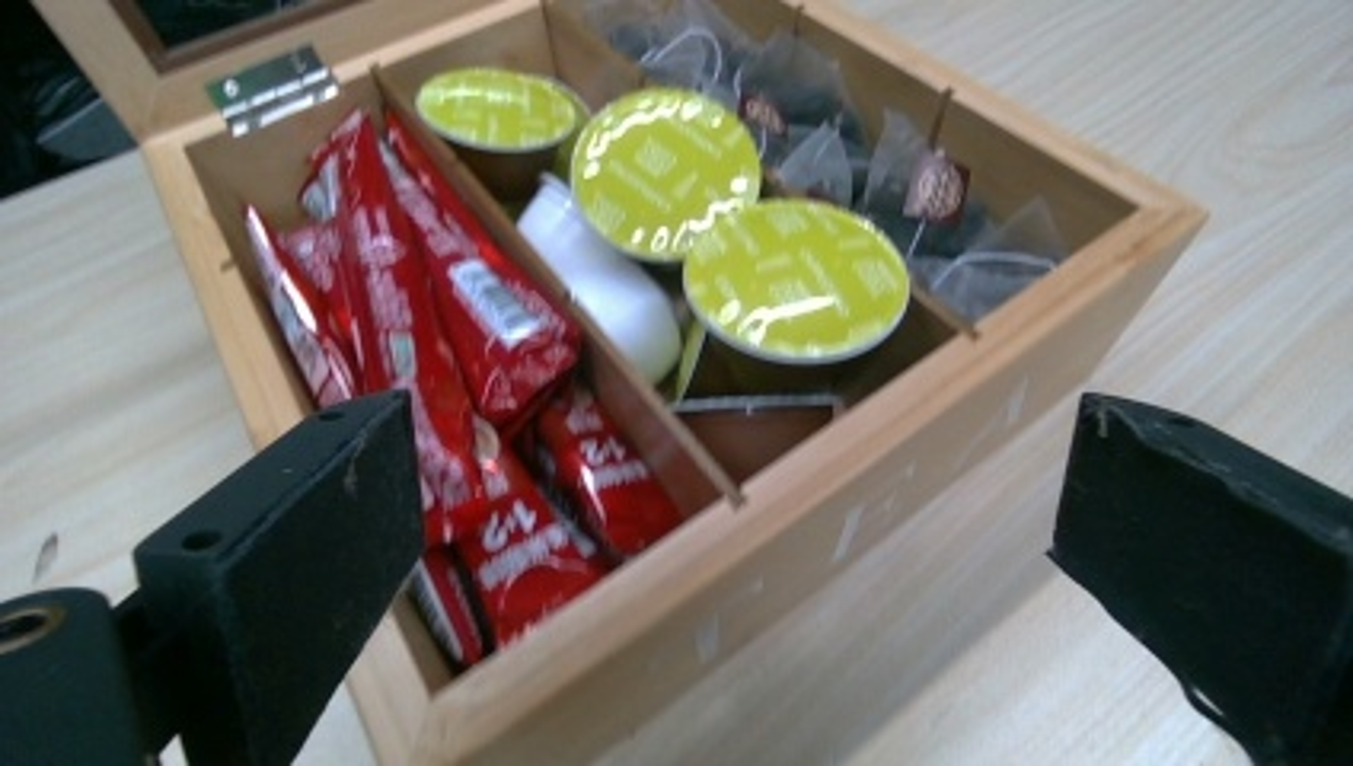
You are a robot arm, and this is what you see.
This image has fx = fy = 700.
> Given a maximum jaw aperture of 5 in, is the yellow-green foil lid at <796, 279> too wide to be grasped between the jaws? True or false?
false
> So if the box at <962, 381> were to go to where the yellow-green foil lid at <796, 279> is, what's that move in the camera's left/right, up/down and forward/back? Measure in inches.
left 1.4 in, then up 1.0 in, then forward 0.4 in
